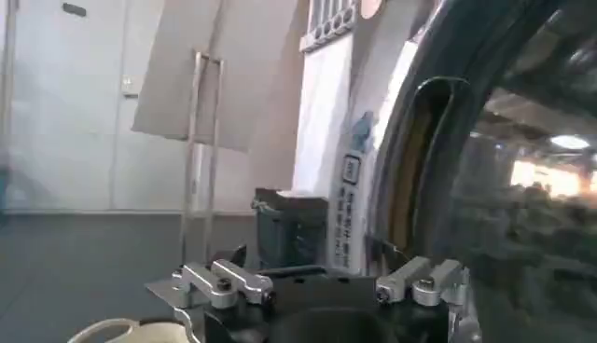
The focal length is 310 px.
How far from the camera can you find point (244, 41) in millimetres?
1293

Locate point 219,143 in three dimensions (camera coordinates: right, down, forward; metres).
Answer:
(-0.352, -0.147, 1.320)

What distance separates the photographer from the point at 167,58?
3.671ft

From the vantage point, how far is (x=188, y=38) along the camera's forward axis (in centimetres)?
115.1

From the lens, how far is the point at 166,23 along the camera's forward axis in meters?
1.094

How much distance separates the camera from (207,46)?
119.9cm

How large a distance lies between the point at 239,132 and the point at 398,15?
1161 millimetres

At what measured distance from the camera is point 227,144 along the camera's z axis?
1.343 metres

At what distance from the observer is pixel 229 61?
1.268m

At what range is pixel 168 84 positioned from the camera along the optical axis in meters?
1.140

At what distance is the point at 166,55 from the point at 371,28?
104.1 cm

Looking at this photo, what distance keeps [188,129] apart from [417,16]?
1.105 m

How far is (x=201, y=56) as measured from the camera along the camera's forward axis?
118.8 centimetres

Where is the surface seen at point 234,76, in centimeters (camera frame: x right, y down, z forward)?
(-28.4, -42.3, 129.6)

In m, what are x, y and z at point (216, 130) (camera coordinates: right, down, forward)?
(-0.355, -0.198, 1.286)
